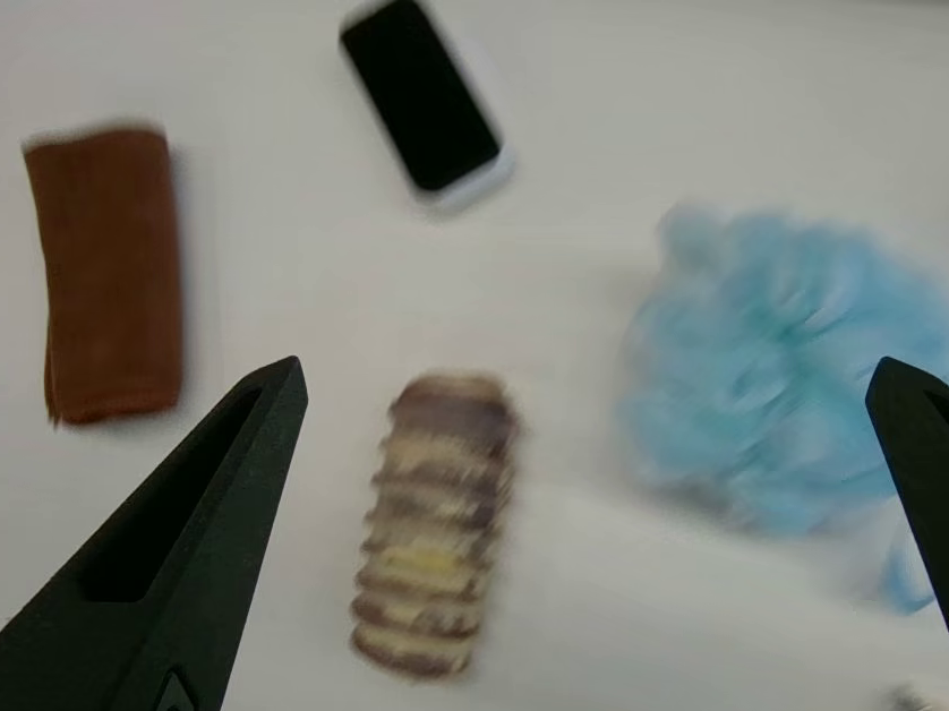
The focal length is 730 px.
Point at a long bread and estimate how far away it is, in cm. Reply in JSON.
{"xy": [437, 524], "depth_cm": 36.3}
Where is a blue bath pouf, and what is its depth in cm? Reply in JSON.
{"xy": [786, 369], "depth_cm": 29.3}
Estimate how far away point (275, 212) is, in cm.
48.4
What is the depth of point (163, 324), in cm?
45.6
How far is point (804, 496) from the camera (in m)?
0.322
